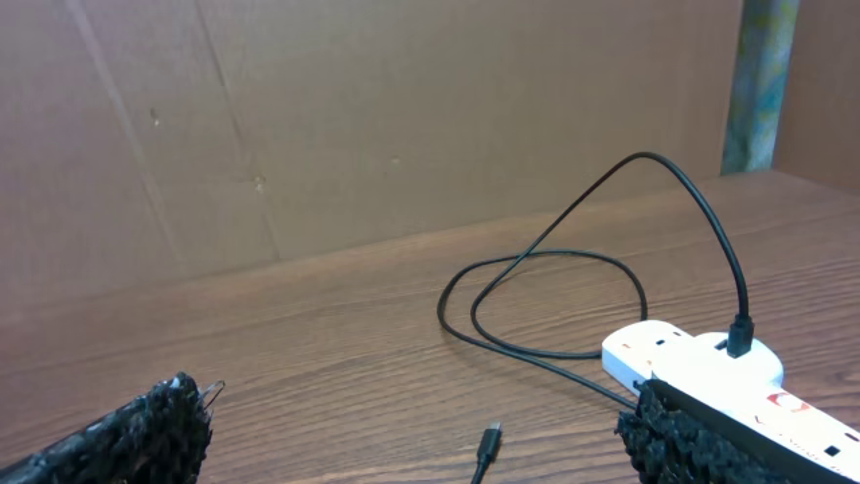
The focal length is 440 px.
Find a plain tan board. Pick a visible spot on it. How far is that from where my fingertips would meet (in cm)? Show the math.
Where the fingertips would meet: pixel (425, 400), depth ≈ 9.5 cm
Plain tan board: pixel (437, 114), depth ≈ 58.1 cm
Ahead = object depth − fingertip depth = 58.1 − 9.5 = 48.6 cm
Right of the fingertips ≈ 1.5 cm
Down from the fingertips ≈ -20.2 cm
Distance = √(ahead² + right² + down²) = √(48.6² + 1.5² + (-20.2)²) = 52.7 cm
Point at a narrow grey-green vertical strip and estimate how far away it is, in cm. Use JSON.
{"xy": [769, 19], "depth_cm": 59.8}
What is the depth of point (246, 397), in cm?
38.4
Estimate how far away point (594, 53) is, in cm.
56.6
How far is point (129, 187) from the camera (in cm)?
58.7
